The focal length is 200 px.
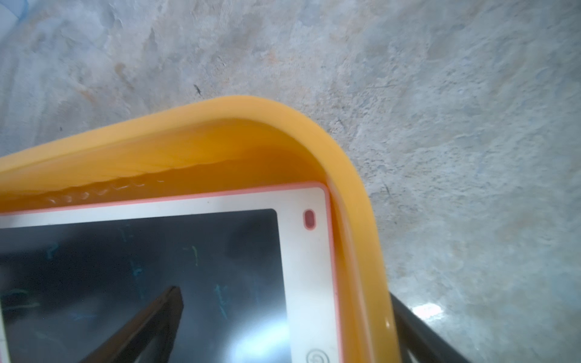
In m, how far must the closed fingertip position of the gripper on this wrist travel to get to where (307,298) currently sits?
0.013

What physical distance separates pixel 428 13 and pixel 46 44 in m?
0.310

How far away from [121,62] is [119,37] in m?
0.019

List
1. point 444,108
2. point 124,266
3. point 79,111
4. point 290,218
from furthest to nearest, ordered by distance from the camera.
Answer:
point 79,111
point 124,266
point 444,108
point 290,218

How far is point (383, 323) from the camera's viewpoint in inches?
2.70

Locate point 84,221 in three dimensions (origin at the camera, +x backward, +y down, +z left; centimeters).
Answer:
(-14.1, 2.6, 13.5)

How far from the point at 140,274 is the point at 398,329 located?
14.9cm

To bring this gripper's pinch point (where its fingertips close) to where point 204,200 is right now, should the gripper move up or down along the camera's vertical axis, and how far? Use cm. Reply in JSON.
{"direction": "up", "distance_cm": 4.1}

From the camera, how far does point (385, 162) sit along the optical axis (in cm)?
12.5

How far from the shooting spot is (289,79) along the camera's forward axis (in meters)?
0.137

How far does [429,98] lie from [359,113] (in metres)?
0.039

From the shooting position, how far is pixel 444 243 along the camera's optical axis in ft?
0.395

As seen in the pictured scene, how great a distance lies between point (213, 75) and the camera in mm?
149

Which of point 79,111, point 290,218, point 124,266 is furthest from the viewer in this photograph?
point 79,111

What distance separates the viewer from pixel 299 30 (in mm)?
135

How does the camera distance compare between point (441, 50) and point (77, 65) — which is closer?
point (441, 50)

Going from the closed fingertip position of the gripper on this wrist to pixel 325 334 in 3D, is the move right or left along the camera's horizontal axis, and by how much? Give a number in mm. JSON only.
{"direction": "right", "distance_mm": 21}

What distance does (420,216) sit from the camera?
4.82 inches

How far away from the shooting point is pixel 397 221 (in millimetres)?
125

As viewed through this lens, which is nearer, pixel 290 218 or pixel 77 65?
pixel 290 218

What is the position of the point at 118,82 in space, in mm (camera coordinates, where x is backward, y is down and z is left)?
(-168, -77, 133)

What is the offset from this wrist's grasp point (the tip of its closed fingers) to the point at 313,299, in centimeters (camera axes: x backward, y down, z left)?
(-0.1, 0.1, -1.5)

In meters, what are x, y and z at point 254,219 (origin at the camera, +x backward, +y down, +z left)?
(-0.104, 0.018, 0.013)

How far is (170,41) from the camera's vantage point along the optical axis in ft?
0.516

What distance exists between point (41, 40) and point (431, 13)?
0.320 metres

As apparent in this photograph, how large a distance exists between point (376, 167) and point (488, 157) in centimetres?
5.8

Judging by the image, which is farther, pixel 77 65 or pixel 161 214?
pixel 77 65
